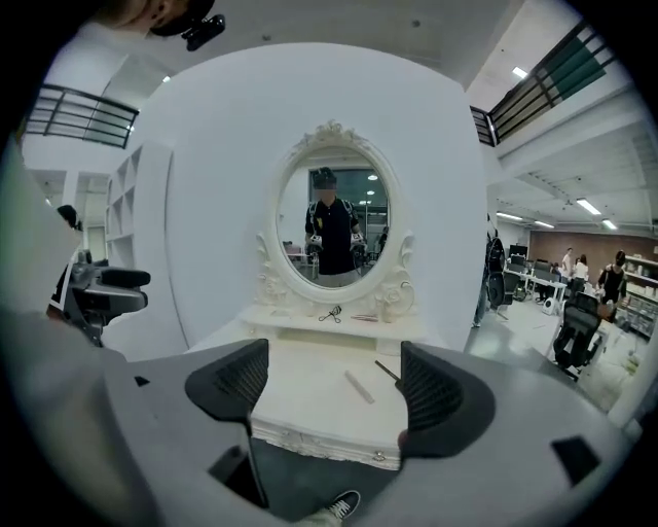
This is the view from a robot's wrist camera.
**Question:** How far is it from the tube at (x=359, y=387) over to the surface at (x=328, y=389)? In inches, please. Digits only.
**Answer:** 3.4

**Question:** Give the range difference of the surface at (x=398, y=336) relative to the surface at (x=328, y=389). In inches, please. Digits only.
**Answer:** 4.3

**Question:** I'd like to know the distance between the surface at (x=224, y=338) and the surface at (x=458, y=282). In inches, please. Digits only.
**Answer:** 40.4

**Question:** With the tube at (x=359, y=387) as zero, what's the depth of the surface at (x=224, y=338)? In inches, please. Digits only.
**Answer:** 7.1

**Question:** So how far away from us is the surface at (x=357, y=144) in this picture? In inches, please. Digits only.
**Answer:** 19.8

**Question:** Camera-to-surface at (x=360, y=294) range? In inches, please. Digits only.
**Answer:** 23.3

**Question:** I'd like the distance from the camera to the surface at (x=458, y=282). In inches, please. Digits only.
**Answer:** 22.2

